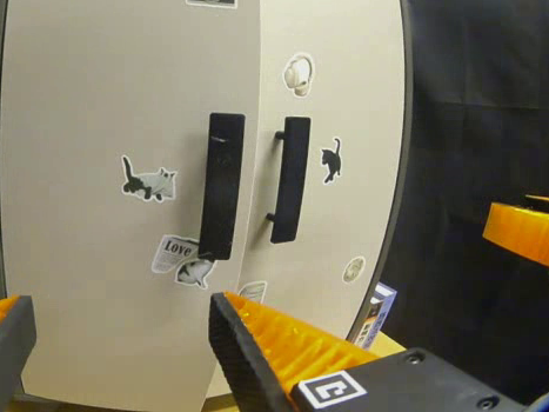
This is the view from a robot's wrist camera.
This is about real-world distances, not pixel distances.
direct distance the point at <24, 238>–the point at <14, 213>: 3.0 cm
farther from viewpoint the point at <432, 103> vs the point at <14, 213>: The point at <432, 103>
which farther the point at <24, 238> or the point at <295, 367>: The point at <24, 238>
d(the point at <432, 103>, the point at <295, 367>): 112.6 cm
